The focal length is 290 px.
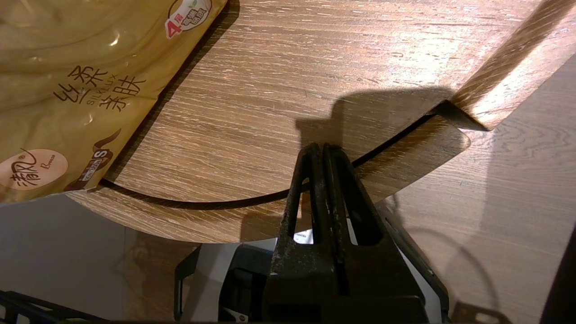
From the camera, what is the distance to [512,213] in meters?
0.55

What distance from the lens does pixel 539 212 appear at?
53.7 cm

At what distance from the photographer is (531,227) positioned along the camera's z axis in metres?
0.56
